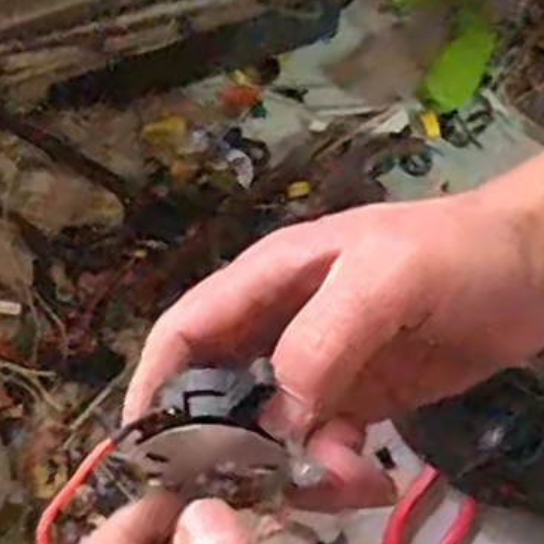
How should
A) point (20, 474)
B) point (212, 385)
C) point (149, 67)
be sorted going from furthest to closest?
point (149, 67), point (20, 474), point (212, 385)

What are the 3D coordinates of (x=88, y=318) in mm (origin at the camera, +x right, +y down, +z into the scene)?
(-153, 39, 738)

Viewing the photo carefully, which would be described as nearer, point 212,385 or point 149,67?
point 212,385

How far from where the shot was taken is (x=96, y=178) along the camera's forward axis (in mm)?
753

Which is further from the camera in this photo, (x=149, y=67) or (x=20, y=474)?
(x=149, y=67)

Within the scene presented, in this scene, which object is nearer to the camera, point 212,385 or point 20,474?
point 212,385

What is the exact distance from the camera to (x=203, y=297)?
30.4 cm

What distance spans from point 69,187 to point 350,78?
264 millimetres

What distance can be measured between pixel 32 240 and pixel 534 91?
44.6 cm

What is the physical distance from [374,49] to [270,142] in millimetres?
122

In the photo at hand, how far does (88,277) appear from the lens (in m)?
0.745

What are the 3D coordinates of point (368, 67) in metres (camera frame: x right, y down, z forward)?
(0.082, -0.178, 0.809)

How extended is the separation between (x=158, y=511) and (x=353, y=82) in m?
0.596

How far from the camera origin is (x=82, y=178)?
0.752m

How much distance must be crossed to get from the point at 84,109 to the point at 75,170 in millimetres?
52

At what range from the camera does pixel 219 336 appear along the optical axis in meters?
0.299

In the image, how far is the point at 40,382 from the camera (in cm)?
71.7

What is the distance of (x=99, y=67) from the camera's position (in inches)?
29.92

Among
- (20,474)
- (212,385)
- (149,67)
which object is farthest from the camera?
(149,67)

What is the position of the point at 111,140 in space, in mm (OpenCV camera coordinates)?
(-137, -111, 754)

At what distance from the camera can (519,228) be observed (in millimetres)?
292

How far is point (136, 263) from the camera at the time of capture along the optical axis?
2.470 ft

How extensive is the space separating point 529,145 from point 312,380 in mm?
602
